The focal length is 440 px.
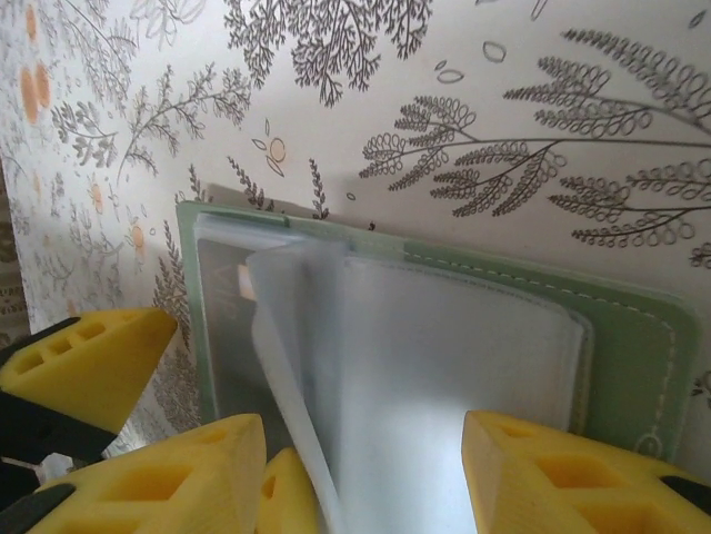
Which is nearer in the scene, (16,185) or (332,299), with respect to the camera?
(332,299)

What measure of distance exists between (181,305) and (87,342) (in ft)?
0.13

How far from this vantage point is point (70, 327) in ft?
0.60

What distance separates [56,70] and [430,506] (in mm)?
315

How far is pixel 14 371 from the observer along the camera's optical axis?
0.16 metres

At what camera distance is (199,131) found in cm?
16.4

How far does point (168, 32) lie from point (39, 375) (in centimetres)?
14.1

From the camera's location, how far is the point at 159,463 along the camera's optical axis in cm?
7.1

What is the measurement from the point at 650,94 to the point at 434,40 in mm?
44

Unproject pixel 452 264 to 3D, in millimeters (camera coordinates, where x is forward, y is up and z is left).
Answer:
(96, 1, -21)

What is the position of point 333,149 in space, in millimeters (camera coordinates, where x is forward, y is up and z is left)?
(118, 32, 7)

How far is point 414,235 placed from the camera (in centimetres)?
10.5

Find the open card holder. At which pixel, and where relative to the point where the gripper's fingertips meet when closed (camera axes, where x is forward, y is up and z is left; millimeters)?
[633,335], offset (-18, 23, -47)

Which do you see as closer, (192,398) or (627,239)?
(627,239)

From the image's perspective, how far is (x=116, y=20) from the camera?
19.6cm

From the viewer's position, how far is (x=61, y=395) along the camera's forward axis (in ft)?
0.57

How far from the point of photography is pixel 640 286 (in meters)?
0.07

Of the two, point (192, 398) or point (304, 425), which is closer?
point (304, 425)
